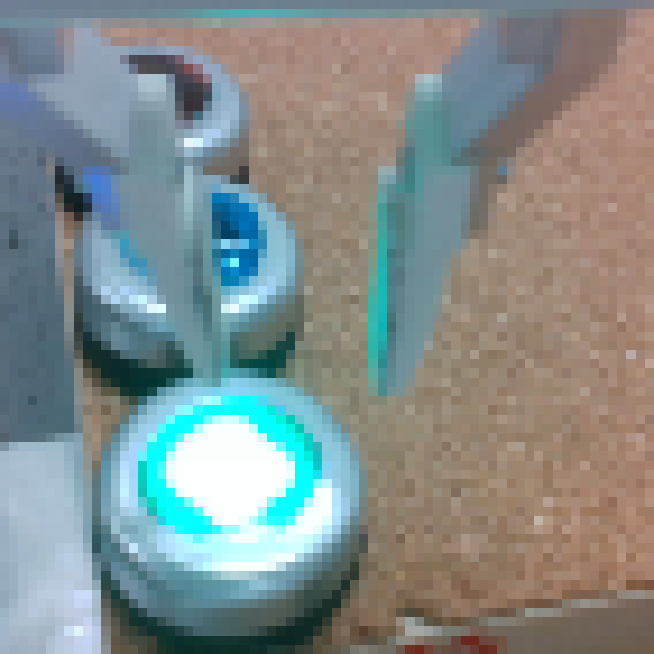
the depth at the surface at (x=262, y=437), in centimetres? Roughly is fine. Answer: 24 cm
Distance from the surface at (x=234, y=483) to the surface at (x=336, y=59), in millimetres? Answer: 248 mm
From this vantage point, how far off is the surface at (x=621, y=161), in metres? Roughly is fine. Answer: 0.40 m
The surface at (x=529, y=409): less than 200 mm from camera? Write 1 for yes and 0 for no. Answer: 0
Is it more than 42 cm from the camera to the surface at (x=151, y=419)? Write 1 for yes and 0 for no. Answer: 0
